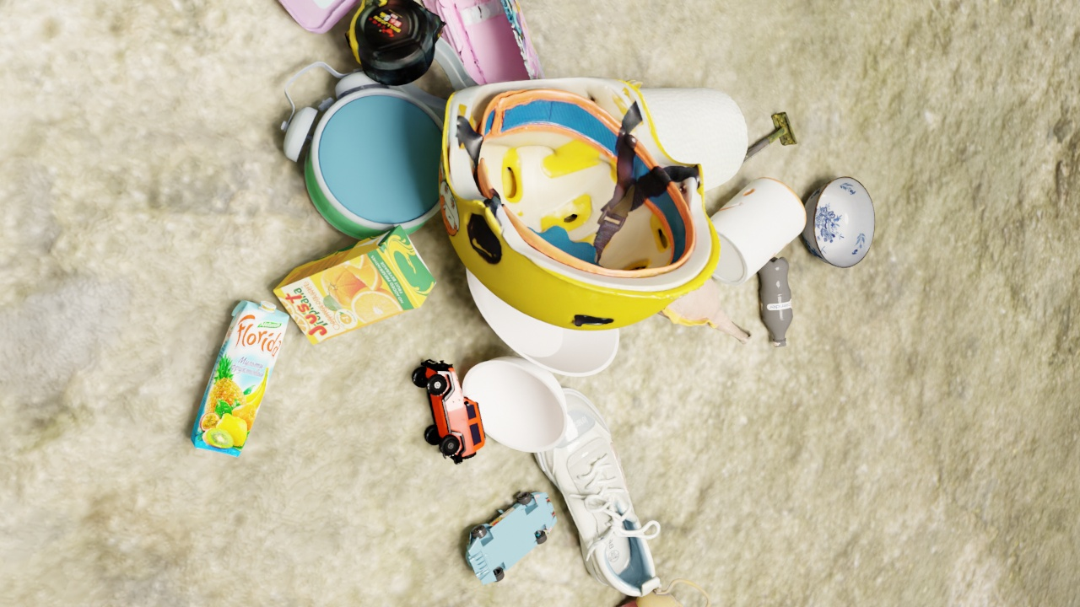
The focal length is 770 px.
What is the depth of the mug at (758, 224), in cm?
88.5
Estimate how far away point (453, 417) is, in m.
0.71
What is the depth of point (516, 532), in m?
0.77
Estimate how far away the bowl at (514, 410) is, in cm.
75.1
